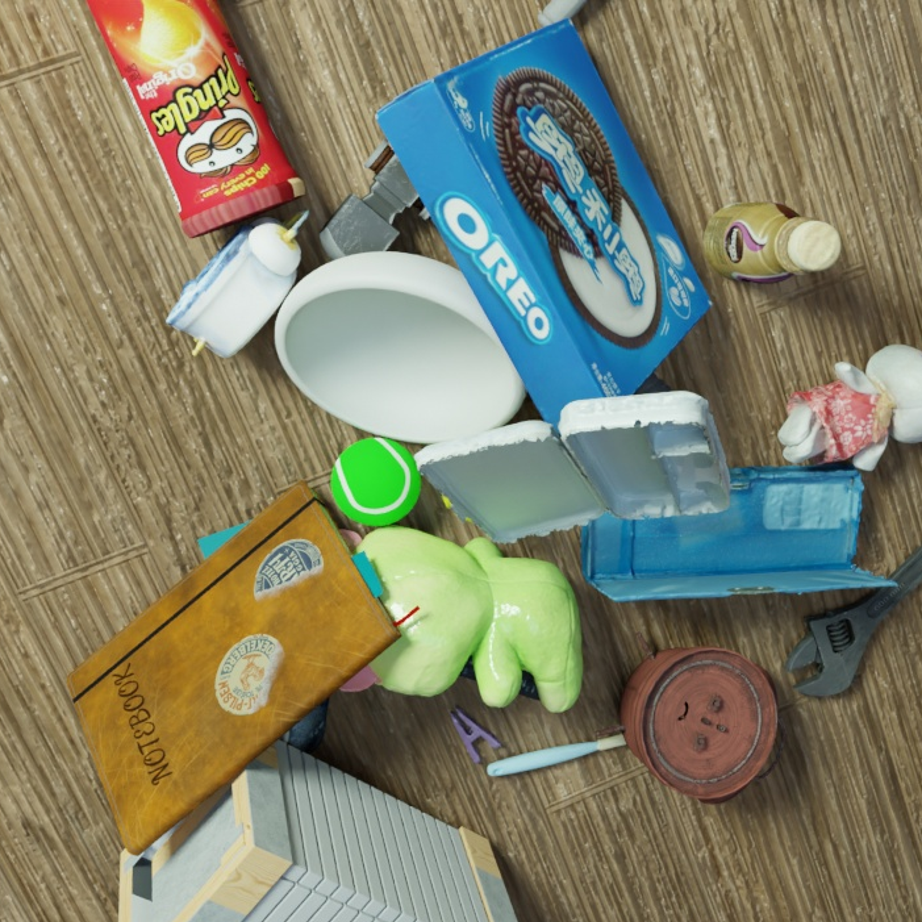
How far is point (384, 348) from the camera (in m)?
0.81
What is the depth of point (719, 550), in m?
0.89
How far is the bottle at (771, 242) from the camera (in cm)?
86.6
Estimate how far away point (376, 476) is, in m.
0.86
